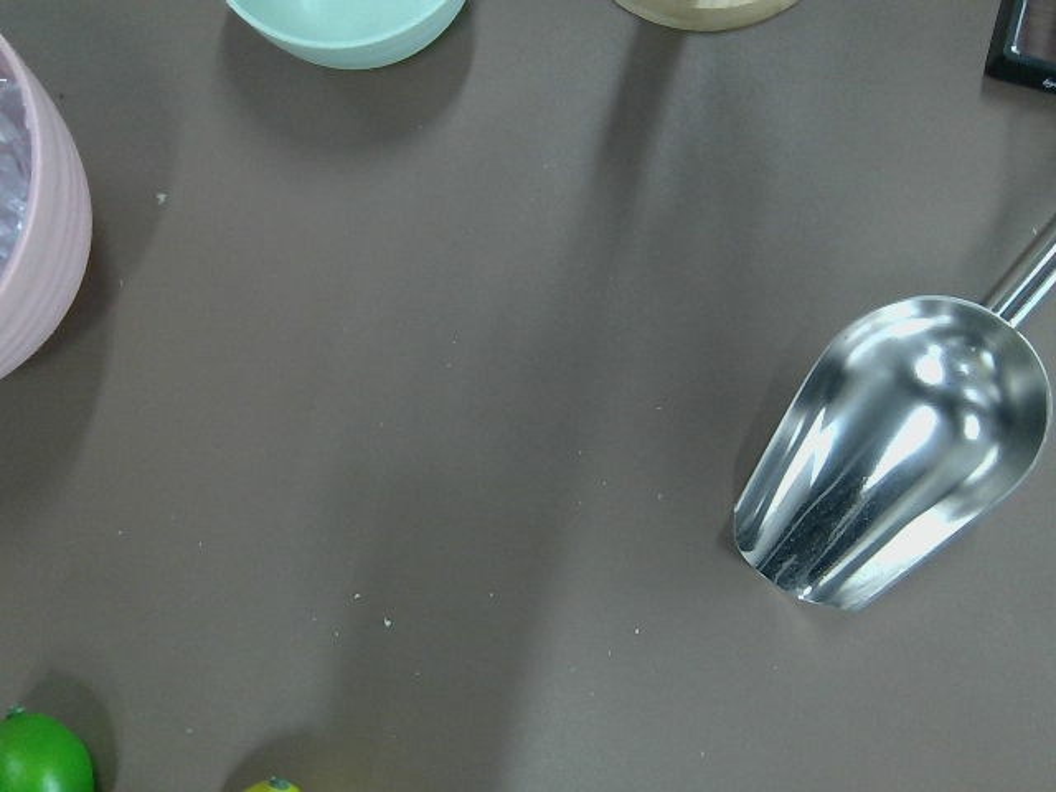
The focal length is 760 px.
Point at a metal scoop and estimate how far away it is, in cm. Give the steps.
Location: (914, 424)
Edges: (850, 325), (993, 504)
Apparent span = √((993 - 850)² + (504 - 325)²) = 229 px
Real span ≈ 9.7 cm
Depth = focal length × real span / apparent span = 760 × 9.7 / 229 = 32.2 cm
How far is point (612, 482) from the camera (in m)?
0.367
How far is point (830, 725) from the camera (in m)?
0.348
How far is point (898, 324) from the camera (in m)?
0.330
